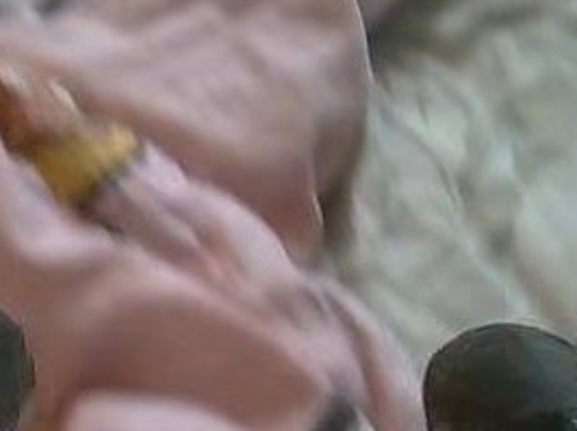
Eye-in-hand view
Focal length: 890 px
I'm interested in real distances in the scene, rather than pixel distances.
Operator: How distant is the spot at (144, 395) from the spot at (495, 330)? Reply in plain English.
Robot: It comes to 4.1 inches.
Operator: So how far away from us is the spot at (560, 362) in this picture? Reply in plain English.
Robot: It's 3.6 inches away.
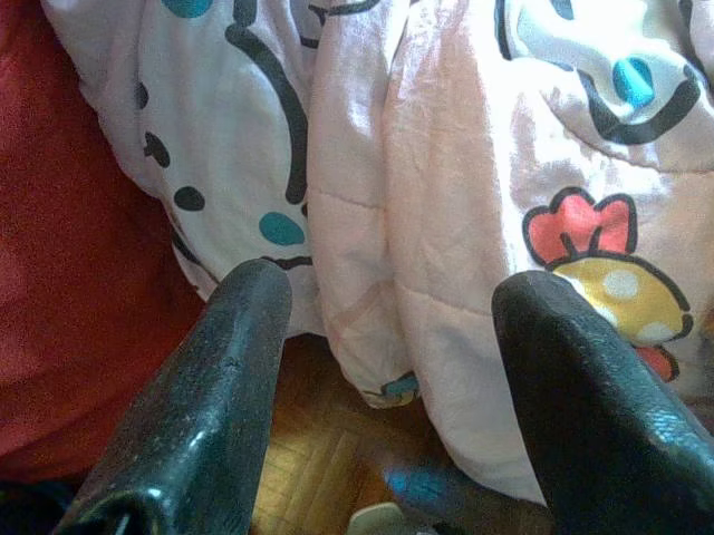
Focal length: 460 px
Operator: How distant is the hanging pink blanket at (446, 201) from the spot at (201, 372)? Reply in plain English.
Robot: It comes to 6.4 inches.
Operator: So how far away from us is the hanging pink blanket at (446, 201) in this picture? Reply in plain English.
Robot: It's 8.1 inches away.
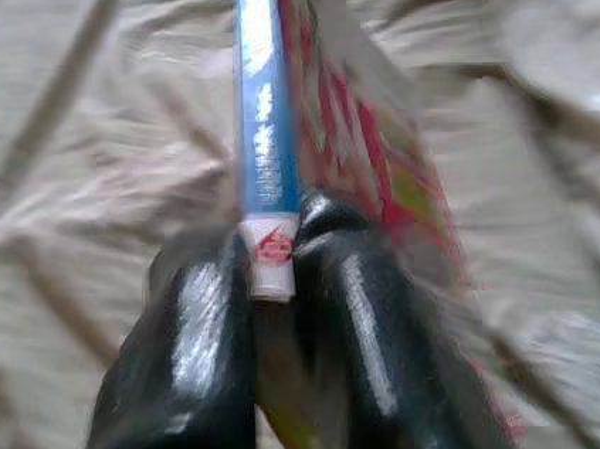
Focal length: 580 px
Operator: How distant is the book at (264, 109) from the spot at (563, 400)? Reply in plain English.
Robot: It comes to 9.4 inches.
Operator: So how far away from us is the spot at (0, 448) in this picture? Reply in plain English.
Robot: It's 10.7 inches away.
